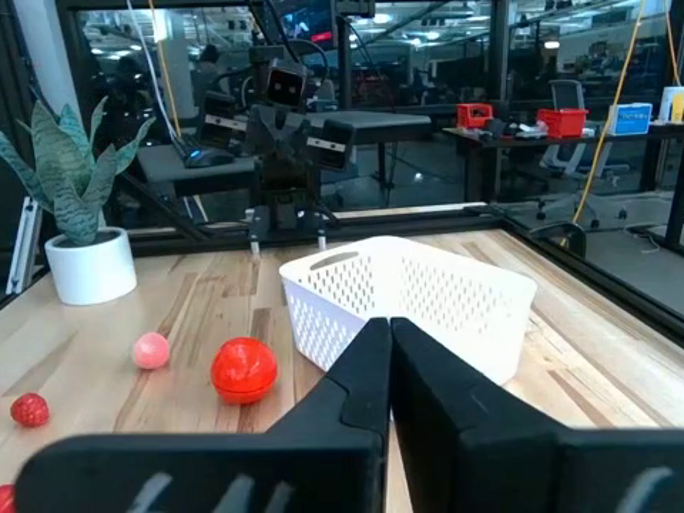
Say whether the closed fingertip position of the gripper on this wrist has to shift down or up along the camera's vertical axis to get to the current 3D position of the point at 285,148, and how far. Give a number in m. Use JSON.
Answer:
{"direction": "up", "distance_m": 0.142}

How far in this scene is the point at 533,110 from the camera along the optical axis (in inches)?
93.06

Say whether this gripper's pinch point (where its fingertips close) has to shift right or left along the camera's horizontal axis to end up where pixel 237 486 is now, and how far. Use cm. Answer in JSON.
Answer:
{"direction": "left", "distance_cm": 2.0}

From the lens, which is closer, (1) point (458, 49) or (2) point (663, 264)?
(2) point (663, 264)

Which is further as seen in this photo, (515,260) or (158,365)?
(515,260)

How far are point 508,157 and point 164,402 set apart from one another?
3.051 m

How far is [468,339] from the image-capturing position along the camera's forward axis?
34.3 centimetres

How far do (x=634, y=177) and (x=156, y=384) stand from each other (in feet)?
13.845

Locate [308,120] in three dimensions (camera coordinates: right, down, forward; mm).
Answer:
(-40, -165, 560)

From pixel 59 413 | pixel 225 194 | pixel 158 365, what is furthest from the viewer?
pixel 225 194

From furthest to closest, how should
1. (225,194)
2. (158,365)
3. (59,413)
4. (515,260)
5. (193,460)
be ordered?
(225,194) > (515,260) > (158,365) > (59,413) > (193,460)

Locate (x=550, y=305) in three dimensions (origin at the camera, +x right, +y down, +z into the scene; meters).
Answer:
(0.236, 0.055, 0.517)

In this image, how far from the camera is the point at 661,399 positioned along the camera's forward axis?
36.0cm

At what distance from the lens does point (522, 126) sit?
6.857 feet

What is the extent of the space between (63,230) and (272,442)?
0.634 meters

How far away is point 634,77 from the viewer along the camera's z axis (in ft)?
9.539

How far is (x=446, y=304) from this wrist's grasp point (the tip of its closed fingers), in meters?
0.360

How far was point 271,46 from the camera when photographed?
0.595 m

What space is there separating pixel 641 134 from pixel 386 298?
2.187 meters

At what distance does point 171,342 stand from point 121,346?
4.9 centimetres

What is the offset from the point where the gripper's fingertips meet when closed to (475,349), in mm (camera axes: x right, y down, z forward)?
(86, 50, 229)

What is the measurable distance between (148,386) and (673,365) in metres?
0.464

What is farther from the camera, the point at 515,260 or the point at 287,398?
the point at 515,260

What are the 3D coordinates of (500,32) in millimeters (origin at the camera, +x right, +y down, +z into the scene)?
(1030, -1456, 2961)

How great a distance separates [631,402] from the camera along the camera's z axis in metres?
0.358

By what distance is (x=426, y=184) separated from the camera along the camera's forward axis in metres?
3.157

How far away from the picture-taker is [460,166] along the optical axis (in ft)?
9.658
